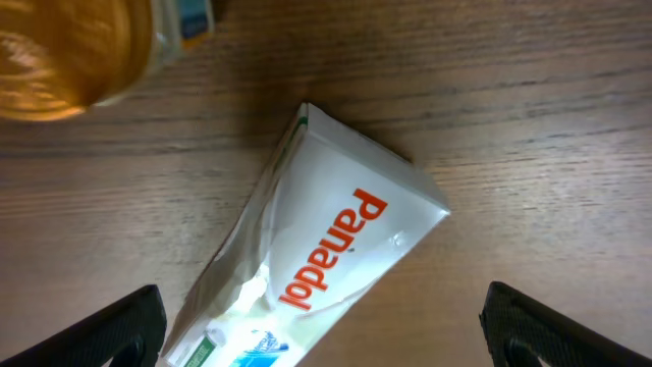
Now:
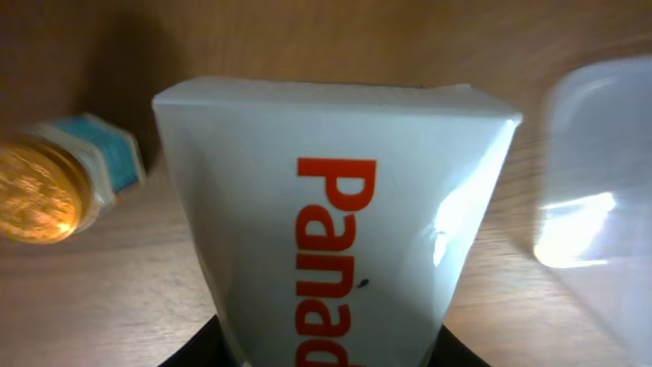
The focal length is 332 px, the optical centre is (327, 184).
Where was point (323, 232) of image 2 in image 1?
moved
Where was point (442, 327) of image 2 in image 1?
on the gripper
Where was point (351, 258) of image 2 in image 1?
moved
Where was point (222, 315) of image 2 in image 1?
on the gripper
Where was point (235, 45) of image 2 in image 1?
out of view
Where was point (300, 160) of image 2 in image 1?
moved
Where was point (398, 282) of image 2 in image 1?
moved
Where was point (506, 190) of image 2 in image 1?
out of view
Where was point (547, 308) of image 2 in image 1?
out of view
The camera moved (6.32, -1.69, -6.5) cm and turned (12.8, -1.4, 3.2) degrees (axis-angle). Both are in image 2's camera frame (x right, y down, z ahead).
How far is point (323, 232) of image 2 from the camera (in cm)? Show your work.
Match in image 1: it moved, so can't triangulate
Estimated depth ≈ 5.6 cm
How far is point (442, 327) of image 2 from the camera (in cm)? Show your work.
Match in image 1: it moves with the camera, so can't triangulate
Estimated depth ≈ 6.8 cm
